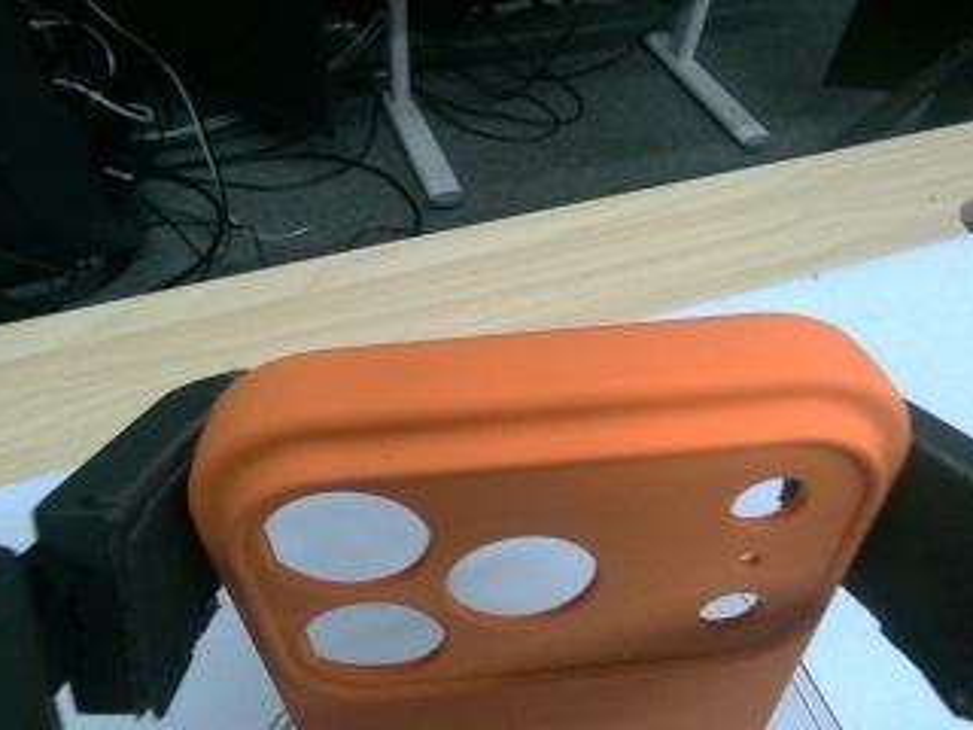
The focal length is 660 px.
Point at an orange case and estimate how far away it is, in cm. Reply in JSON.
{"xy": [588, 436], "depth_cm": 6.6}
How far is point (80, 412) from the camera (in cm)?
26.3
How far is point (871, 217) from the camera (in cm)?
34.9
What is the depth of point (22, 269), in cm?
109.7
